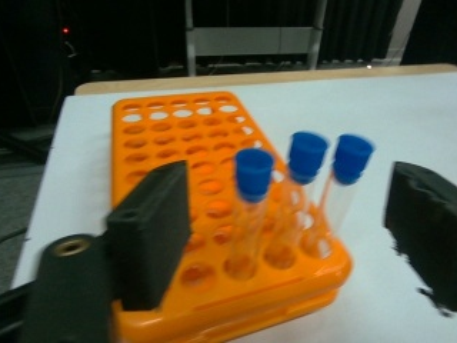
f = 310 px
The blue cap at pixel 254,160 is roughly 13 mm across.
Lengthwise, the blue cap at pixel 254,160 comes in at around 22 mm.
